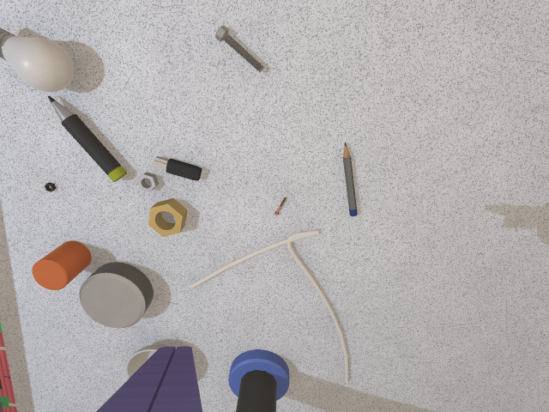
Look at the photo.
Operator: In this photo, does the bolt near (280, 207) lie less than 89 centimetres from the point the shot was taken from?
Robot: Yes.
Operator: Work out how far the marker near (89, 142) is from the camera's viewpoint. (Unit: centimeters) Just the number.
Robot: 34.9
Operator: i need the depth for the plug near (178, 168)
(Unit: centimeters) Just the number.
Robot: 36.1
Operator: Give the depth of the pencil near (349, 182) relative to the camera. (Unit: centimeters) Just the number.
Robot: 36.3
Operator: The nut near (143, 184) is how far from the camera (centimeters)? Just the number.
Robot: 37.6
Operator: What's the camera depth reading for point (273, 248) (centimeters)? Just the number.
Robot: 40.0
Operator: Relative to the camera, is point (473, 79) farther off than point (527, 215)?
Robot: No.
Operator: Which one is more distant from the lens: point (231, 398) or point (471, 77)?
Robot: point (231, 398)
